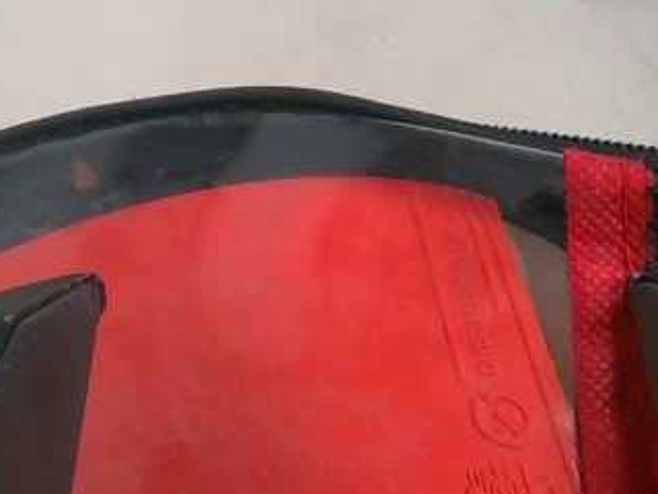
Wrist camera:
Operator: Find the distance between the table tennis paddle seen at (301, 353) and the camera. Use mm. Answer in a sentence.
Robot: In camera coordinates, the table tennis paddle seen at (301, 353) has a depth of 118 millimetres.
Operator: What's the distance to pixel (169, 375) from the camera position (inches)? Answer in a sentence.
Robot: The distance from the camera to pixel (169, 375) is 4.6 inches.
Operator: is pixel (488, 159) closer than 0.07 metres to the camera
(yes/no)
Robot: no
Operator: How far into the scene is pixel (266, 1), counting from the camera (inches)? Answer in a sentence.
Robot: Looking through the camera, pixel (266, 1) is about 8.0 inches away.
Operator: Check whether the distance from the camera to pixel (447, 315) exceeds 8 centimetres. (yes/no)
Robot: yes
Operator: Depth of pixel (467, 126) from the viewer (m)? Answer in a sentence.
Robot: Seen from the camera, pixel (467, 126) lies at a depth of 0.132 metres.
